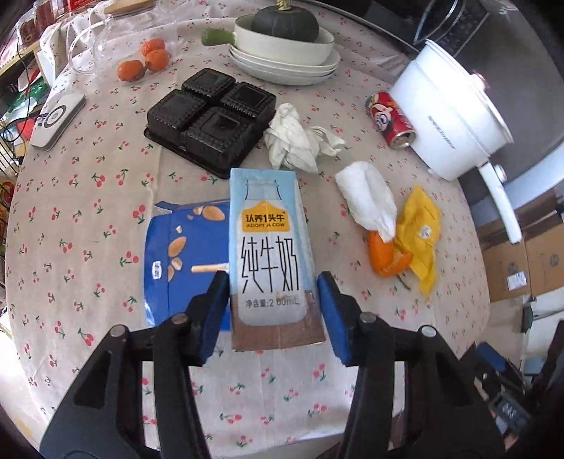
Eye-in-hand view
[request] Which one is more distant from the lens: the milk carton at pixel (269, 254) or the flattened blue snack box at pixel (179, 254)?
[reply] the flattened blue snack box
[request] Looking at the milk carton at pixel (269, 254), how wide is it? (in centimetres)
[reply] 4.4 centimetres
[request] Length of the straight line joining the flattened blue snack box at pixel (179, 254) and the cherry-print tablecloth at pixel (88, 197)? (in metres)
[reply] 0.122 metres
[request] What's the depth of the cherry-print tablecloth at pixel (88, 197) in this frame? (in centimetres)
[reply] 15.4 centimetres
